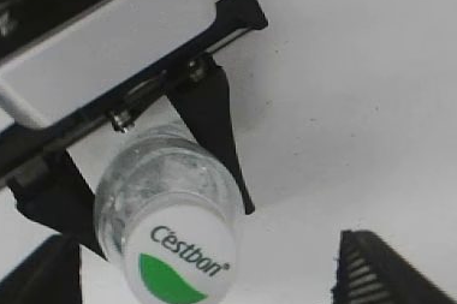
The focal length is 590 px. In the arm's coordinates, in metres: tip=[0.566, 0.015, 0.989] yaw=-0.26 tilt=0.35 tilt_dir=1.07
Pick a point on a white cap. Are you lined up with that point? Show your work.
White cap: at (180, 250)
Where the gripper would land: (199, 238)
Offset right in the image ≈ -0.004 m
Offset up in the image ≈ -0.003 m
Image right, in the arm's axes = (cos(yaw), sin(yaw)) = (cos(-0.26), sin(-0.26)) = (0.966, -0.257)
Image up, in the arm's axes = (-sin(yaw), cos(yaw)) = (0.257, 0.966)
Move = offset right × image right + offset up × image up = -0.004 × (0.966, -0.257) + (-0.003) × (0.257, 0.966) = (-0.005, -0.002) m
Goal = tip + move = (0.566, 0.015) + (-0.005, -0.002) = (0.561, 0.013) m
Length of the move = √((-0.005)² + (-0.002)²) = 0.005 m
Lined up (within 0.02 m)? 0.005 < 0.02, so yes
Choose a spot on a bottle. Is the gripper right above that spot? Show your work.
Bottle: at (166, 214)
Where the gripper would land: (199, 238)
Offset right in the image ≈ -0.009 m
Offset up in the image ≈ 0.006 m
Image right, in the arm's axes = (cos(yaw), sin(yaw)) = (cos(-0.26), sin(-0.26)) = (0.966, -0.257)
Image up, in the arm's axes = (-sin(yaw), cos(yaw)) = (0.257, 0.966)
Move = offset right × image right + offset up × image up = -0.009 × (0.966, -0.257) + 0.006 × (0.257, 0.966) = (-0.007, 0.008) m
Goal = tip + move = (0.566, 0.015) + (-0.007, 0.008) = (0.559, 0.023) m
Length of the move = √((-0.007)² + 0.008²) = 0.011 m
Lined up (within 0.02 m)? 0.011 < 0.02, so yes
